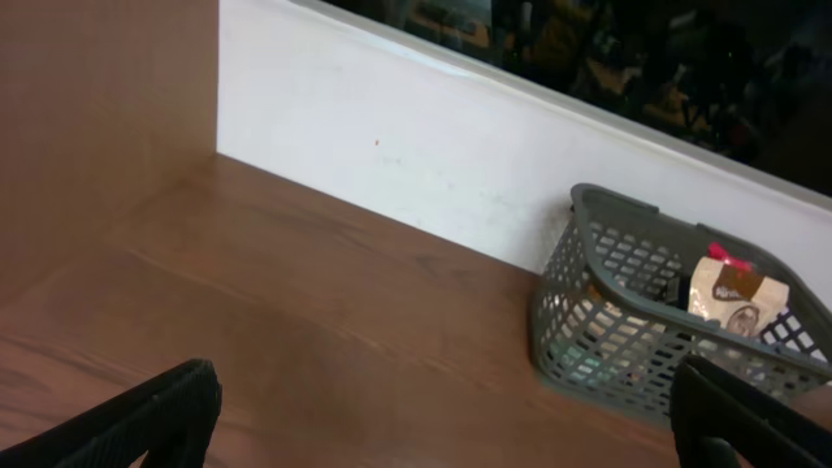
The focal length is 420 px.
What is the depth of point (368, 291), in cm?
78.7
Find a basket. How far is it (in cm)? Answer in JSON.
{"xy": [614, 338], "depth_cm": 62.3}
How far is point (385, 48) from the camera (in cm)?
77.3
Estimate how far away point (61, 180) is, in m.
0.583
